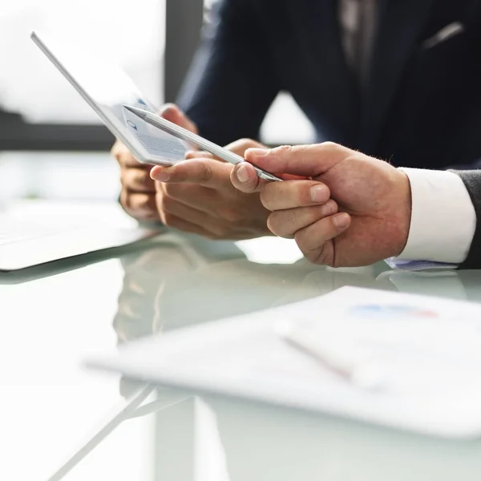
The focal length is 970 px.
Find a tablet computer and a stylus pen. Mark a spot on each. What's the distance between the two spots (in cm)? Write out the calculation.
Tablet computer: pixel (112, 100), depth ≈ 87.4 cm
Stylus pen: pixel (196, 140), depth ≈ 82.6 cm
Offset in the image plane ≈ 8.7 cm
Depth offset = 87.4 - 82.6 = 4.8 cm
Distance = sqrt(offset in the image plane^2 + depth offset^2) = sqrt(8.7^2 + 4.8^2) = 9.9 cm
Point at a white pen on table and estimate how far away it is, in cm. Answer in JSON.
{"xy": [333, 356], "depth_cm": 58.2}
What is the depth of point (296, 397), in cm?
55.2
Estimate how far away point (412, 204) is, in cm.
89.7
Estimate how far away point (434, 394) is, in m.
0.556
